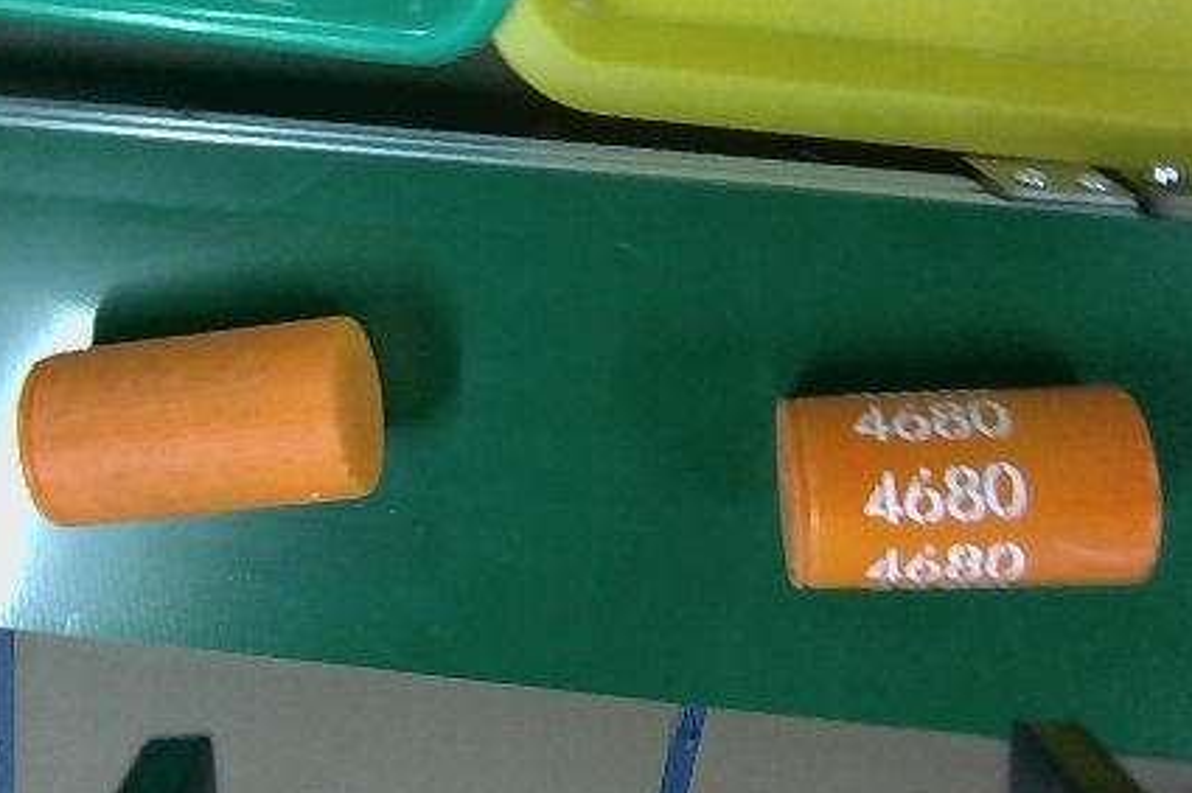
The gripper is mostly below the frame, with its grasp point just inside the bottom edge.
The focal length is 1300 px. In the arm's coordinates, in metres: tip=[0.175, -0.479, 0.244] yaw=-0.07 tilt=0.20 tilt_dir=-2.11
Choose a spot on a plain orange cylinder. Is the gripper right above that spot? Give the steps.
Plain orange cylinder: at (262, 416)
Going straight down, the gripper lands at: (618, 328)
Gap right in the picture: about -0.085 m
Gap up in the picture: about -0.013 m
Picture right, in the arm's axes = (cos(yaw), sin(yaw)) = (cos(-0.07), sin(-0.07)) = (0.998, -0.070)
Picture up, in the arm's axes = (-sin(yaw), cos(yaw)) = (0.070, 0.998)
Move = gap right * picture right + gap up * picture up = -0.085 * (0.998, -0.070) + (-0.013) * (0.070, 0.998) = (-0.086, -0.007) m
New position = tip + move = (0.175, -0.479) + (-0.086, -0.007) = (0.089, -0.486) m
Length of the move = sqrt((-0.086)^2 + (-0.007)^2) = 0.086 m
Lined up (within 0.02 m)? 0.086 >= 0.02, so no
